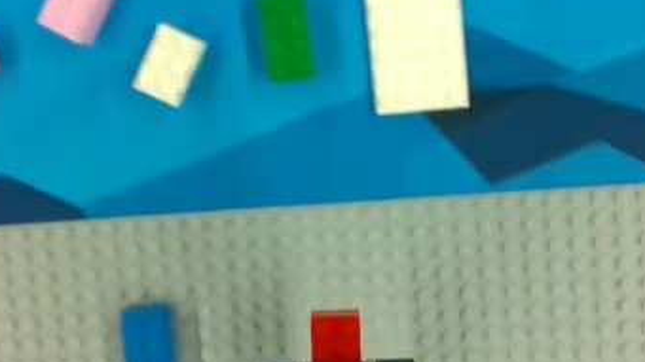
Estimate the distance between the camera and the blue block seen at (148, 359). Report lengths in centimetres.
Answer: 31.2 centimeters.
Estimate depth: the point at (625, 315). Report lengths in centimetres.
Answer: 31.0 centimeters.
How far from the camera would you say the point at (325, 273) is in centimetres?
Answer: 31.5 centimeters.
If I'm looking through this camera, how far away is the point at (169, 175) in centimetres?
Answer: 31.3 centimeters.
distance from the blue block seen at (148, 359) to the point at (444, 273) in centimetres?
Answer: 11.1 centimeters.
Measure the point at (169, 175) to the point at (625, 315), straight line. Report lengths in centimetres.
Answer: 17.3 centimeters.
